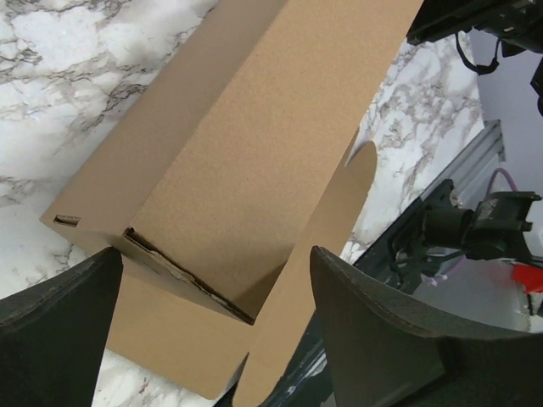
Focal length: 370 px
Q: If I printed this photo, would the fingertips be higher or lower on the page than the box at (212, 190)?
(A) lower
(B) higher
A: A
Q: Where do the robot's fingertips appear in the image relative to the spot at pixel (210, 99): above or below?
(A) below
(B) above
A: A
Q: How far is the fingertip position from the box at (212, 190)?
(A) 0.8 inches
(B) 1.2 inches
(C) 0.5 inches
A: B
